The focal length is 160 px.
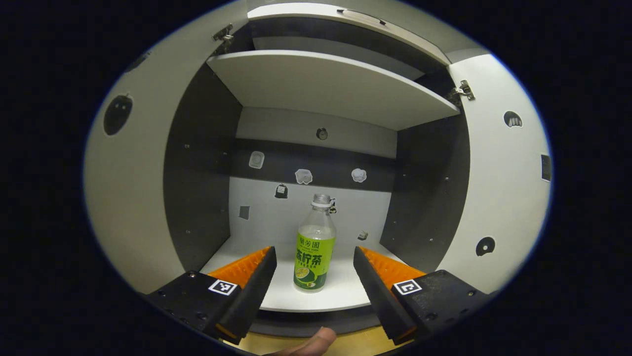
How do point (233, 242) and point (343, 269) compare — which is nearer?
point (343, 269)

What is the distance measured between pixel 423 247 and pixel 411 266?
0.072 m

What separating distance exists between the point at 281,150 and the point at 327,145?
129 millimetres

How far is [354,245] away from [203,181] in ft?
1.552

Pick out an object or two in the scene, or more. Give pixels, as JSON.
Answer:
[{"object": "clear bottle", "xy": [315, 247]}]

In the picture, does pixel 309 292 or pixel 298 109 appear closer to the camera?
pixel 309 292

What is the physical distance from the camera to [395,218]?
431 millimetres

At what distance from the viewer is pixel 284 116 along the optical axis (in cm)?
41.1

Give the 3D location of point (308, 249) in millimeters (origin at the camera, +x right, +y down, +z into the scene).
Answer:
(-10, 116, 216)

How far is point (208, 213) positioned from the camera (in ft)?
0.893

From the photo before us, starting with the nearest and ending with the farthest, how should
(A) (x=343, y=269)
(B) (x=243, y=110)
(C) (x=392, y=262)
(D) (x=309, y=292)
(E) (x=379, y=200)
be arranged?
(C) (x=392, y=262)
(D) (x=309, y=292)
(A) (x=343, y=269)
(B) (x=243, y=110)
(E) (x=379, y=200)

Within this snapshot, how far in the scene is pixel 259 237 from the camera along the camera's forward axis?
1.361 feet

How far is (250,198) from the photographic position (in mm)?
406

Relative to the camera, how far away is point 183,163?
6.85 inches

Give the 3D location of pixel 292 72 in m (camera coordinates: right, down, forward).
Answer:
(-0.041, -0.218, 0.214)

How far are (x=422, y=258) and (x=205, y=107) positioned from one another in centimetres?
57.4

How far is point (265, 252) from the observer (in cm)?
13.5

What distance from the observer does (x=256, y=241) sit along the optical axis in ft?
1.357
